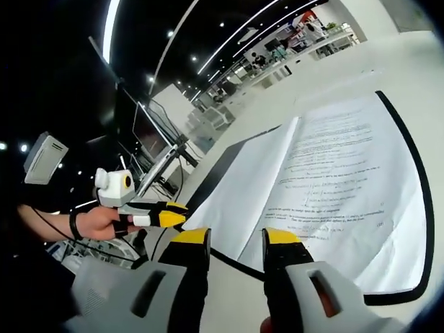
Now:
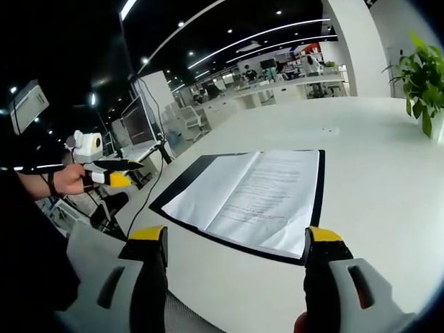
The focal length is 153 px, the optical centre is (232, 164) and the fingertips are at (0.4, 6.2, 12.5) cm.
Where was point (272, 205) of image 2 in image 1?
[352, 192]
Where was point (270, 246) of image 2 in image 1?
[370, 287]
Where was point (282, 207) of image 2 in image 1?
[371, 190]
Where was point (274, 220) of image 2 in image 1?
[367, 223]
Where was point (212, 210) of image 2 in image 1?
[248, 222]
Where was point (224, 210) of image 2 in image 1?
[266, 219]
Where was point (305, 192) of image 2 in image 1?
[397, 152]
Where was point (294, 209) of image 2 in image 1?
[395, 188]
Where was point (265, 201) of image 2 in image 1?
[335, 186]
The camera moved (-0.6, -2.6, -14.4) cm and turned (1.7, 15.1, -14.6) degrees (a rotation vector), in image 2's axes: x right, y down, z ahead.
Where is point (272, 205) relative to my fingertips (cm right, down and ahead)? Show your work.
Same point in image 1: (352, 192)
Lens distortion: too large to triangulate
Depth ≈ 27.5 cm
Right of the camera ≈ 7.6 cm
Down from the camera ≈ 7.9 cm
From the fingertips = (right, down, depth) − fingertips = (7.6, 7.9, 27.5) − (0.4, 6.2, 12.5) = (7.2, 1.7, 15.0) cm
Is that point where the fingertips would close? no
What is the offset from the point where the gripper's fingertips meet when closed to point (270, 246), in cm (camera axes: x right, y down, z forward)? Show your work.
Same point in image 1: (370, 287)
Lens distortion: too large to triangulate
Depth ≈ 20.0 cm
Right of the camera ≈ 5.7 cm
Down from the camera ≈ 12.3 cm
From the fingertips = (right, down, depth) − fingertips = (5.7, 12.3, 20.0) − (0.4, 6.2, 12.5) = (5.3, 6.1, 7.5) cm
Is that point where the fingertips would close? no
